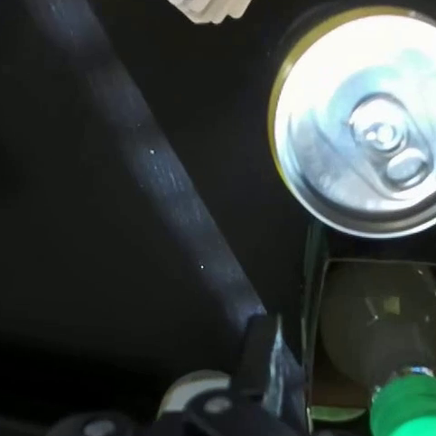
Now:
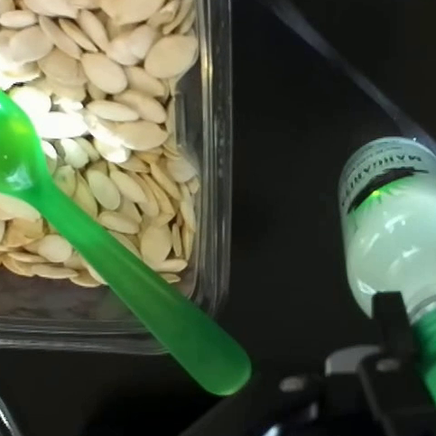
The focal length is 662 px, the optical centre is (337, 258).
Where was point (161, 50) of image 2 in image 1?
out of view
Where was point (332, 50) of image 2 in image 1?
[96, 35]
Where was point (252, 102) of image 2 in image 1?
out of view
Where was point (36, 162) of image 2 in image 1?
out of view
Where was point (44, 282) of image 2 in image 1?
out of view
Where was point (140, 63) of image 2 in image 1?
out of view
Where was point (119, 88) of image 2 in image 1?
out of view
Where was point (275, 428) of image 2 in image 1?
on the gripper
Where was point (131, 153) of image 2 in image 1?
out of view
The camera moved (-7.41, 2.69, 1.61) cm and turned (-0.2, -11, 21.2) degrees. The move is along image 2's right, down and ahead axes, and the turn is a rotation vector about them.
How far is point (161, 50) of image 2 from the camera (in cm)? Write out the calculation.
Same point in image 1: out of view, so can't triangulate
Estimated depth: about 23.3 cm
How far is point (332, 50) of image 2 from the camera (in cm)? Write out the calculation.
Same point in image 1: (96, 35)
Lens distortion: small
Without the rotation = (96, 35) rotated by (0.2, 11, -21.2) degrees = (170, 120)
Parallax in x = 170 - 332 = -162 px
Pixels from centre = 170 - 337 = -167 px
Depth = (focal length * move right - pixels from centre * move ahead) / parallax = (662 * (-7.41) - (-167) * 1.61) / (-162) = (-4905.42 - (-268.87)) / (-162) = -4636.55 / (-162) = 28.6 cm
